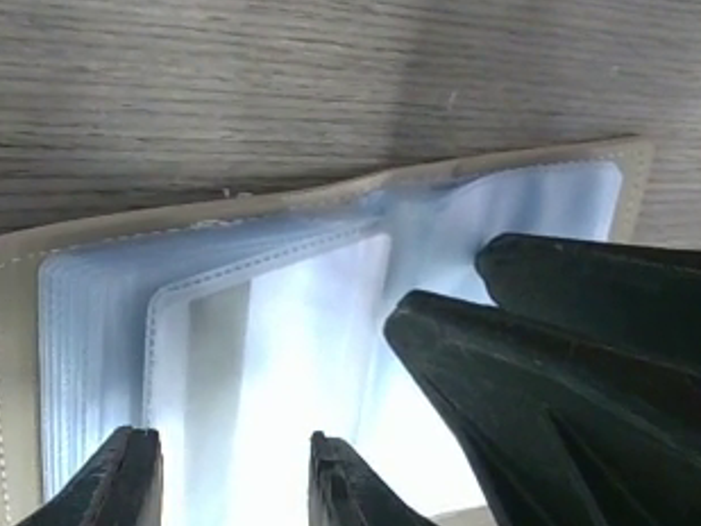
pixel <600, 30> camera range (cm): 20
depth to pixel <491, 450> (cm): 17
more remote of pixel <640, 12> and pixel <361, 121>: pixel <640, 12>
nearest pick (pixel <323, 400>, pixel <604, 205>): pixel <323, 400>
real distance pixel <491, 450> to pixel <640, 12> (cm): 10
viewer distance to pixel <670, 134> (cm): 22
